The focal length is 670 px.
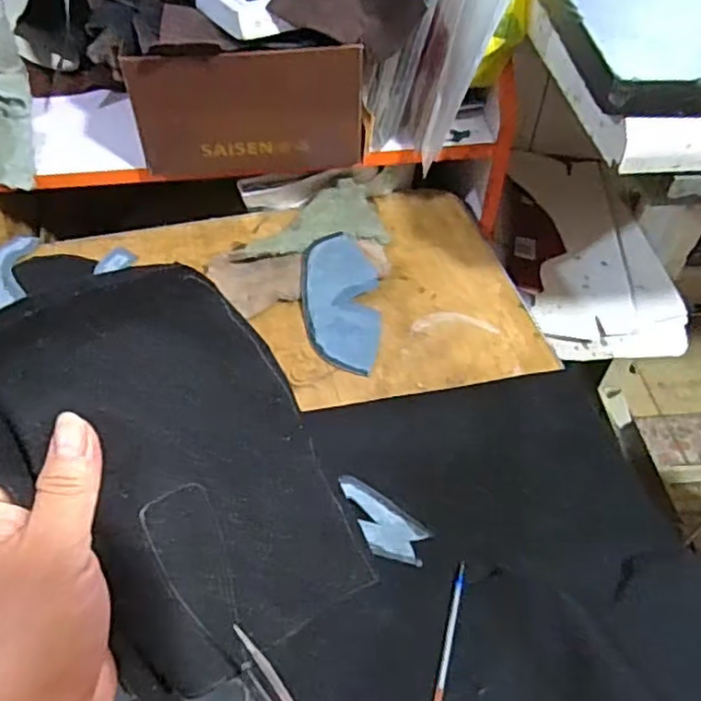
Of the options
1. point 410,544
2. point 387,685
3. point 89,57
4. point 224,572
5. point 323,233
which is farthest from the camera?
point 89,57

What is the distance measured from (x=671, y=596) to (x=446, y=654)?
15.7 centimetres

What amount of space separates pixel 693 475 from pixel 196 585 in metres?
1.078

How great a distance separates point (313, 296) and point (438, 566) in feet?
0.903

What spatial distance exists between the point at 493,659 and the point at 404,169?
51.8cm

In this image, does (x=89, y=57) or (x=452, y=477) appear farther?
(x=89, y=57)

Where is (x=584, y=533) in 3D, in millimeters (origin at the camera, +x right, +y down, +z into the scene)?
(166, 130, 488)

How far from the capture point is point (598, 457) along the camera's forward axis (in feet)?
1.714

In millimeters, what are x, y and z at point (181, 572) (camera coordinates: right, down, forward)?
(-63, 83, 250)

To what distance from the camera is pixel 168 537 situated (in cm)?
25.1

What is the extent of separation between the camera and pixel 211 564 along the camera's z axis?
0.258 meters

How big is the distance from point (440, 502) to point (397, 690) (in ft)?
0.447

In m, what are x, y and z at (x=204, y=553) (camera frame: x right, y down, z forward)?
(-0.057, 0.078, 0.258)

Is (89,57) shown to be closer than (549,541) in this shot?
No

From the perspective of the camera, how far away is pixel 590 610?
45.2cm

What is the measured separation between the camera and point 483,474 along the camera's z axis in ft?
1.708

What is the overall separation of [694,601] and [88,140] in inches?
26.41

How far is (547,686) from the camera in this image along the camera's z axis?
0.418 meters

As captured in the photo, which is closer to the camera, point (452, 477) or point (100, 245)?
point (452, 477)

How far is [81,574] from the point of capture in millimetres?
220

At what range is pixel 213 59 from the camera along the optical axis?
554 mm

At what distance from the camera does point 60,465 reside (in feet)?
0.785

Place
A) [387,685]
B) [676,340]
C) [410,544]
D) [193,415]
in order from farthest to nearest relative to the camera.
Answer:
[676,340]
[410,544]
[387,685]
[193,415]
